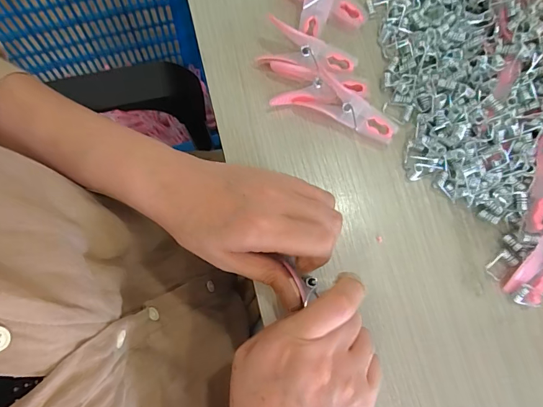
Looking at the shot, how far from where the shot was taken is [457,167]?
29.2 cm

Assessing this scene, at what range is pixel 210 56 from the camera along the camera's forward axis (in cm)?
31.9

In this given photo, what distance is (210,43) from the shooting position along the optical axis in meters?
0.326

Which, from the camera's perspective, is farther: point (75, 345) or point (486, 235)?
point (486, 235)

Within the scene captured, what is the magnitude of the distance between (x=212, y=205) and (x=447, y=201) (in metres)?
0.183

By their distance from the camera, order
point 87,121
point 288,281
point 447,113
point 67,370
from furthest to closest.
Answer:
point 447,113 > point 87,121 > point 288,281 > point 67,370

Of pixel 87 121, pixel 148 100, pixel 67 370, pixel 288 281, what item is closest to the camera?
pixel 67 370

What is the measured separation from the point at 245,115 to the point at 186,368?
20.6cm

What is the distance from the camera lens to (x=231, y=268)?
0.821ft

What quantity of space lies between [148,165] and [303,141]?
12.1 centimetres

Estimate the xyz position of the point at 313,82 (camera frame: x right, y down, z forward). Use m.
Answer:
(0.031, -0.093, 0.307)

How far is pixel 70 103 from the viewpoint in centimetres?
28.3

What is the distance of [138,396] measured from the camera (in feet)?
0.732

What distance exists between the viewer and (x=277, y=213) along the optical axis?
0.748 ft

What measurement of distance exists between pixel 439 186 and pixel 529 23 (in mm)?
144

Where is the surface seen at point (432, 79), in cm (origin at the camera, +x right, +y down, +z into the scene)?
(12.6, -9.5, 31.3)

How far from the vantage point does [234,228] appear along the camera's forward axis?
22.6 centimetres

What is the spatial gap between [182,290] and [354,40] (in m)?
0.257

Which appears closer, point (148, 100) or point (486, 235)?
point (486, 235)

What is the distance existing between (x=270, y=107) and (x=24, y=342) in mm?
231

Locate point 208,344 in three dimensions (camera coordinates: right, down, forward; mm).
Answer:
(-54, 121, 313)

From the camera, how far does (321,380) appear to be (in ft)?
0.651
